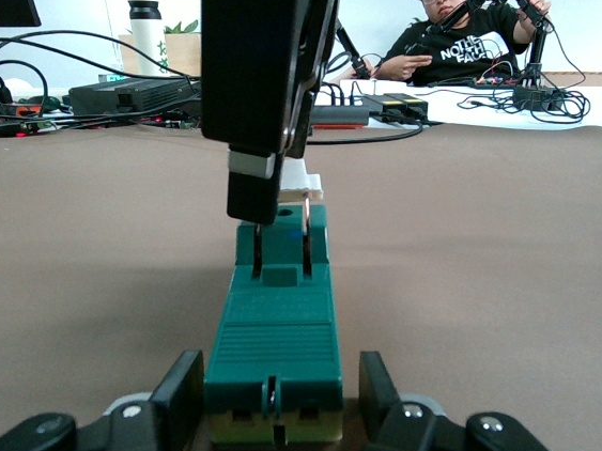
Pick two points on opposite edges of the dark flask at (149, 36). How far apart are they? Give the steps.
Real span ≈ 6.7 cm
Endpoints: (133, 39), (163, 35)
Span in pixels = sqrt((163 - 133)^2 + (39 - 35)^2) = 30 px
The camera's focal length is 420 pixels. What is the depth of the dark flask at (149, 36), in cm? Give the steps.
Distance from the camera = focal length * real span / span in pixels = 420 * 6.7 / 30 = 93.8 cm
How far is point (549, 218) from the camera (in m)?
0.314
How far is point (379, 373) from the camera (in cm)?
13.7
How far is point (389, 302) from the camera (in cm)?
21.5
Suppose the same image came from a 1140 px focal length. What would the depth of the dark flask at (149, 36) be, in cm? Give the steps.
Distance from the camera = focal length * real span / span in pixels = 1140 * 6.7 / 30 = 254.6 cm
